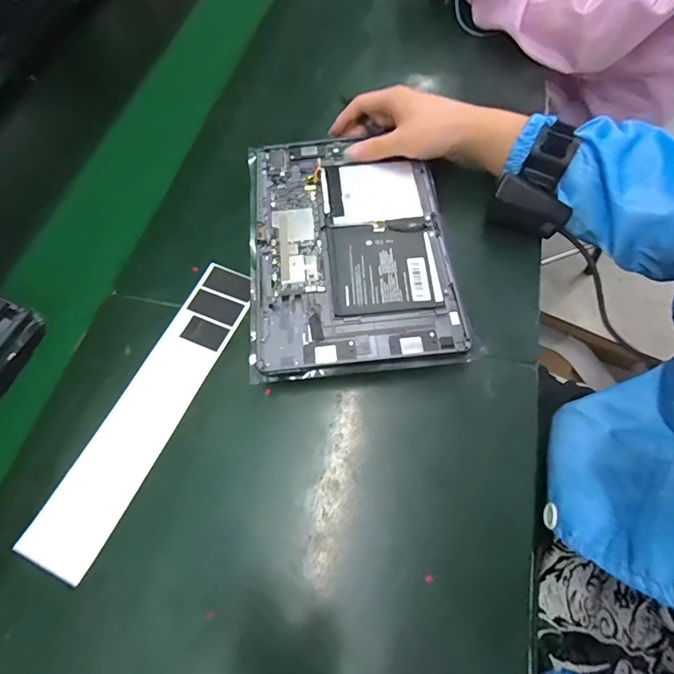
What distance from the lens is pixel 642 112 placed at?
668 millimetres

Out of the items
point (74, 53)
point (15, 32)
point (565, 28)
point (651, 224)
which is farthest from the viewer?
point (74, 53)

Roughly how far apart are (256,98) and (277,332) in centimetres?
33.2

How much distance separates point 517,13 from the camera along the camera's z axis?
50.2 centimetres

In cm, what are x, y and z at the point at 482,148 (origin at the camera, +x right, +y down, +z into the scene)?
(13.8, -17.8, 39.9)

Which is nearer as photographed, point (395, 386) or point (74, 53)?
point (395, 386)

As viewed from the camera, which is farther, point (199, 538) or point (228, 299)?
point (228, 299)

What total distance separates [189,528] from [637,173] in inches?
18.24

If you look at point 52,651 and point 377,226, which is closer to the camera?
point 52,651

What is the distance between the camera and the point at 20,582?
293 millimetres

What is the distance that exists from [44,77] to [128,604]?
4.311ft

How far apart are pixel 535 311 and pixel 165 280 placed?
34.1cm

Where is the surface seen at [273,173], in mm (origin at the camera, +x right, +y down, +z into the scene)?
(-65, -166, 427)

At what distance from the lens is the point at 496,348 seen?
13.77 inches

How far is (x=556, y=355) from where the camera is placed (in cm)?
94.2

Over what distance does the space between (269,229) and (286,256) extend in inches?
1.44

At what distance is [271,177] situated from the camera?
0.42 meters

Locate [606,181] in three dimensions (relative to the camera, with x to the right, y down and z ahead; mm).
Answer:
(229, -133, 360)

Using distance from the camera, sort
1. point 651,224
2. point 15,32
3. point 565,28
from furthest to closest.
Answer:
point 15,32
point 565,28
point 651,224

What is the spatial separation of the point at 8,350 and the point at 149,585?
0.24 metres

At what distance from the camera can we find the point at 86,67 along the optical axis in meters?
1.16

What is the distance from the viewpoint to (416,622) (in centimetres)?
27.0

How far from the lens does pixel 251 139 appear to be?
19.70 inches
